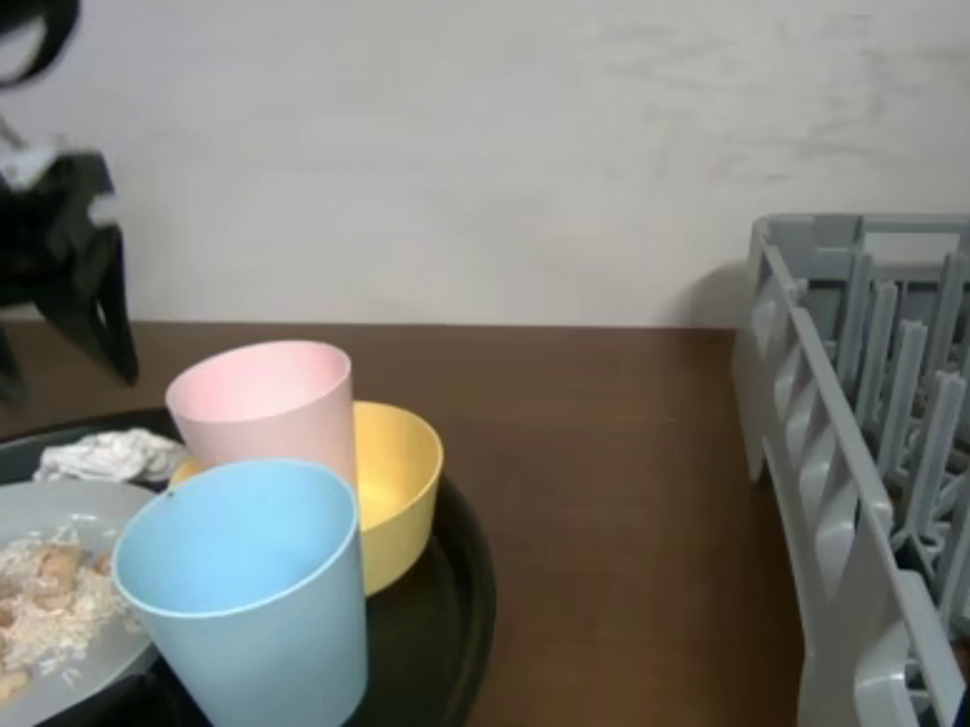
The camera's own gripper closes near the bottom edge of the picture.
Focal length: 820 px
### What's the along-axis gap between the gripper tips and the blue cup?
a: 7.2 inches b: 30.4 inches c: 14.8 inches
a: 7.2 inches

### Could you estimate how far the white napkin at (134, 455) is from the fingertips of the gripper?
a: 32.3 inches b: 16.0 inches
b: 16.0 inches

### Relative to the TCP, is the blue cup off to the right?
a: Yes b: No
b: No

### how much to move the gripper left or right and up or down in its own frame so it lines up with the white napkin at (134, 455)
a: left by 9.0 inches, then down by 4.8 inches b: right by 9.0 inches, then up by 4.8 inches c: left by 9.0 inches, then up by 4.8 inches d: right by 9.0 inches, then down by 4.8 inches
a: left by 9.0 inches, then down by 4.8 inches

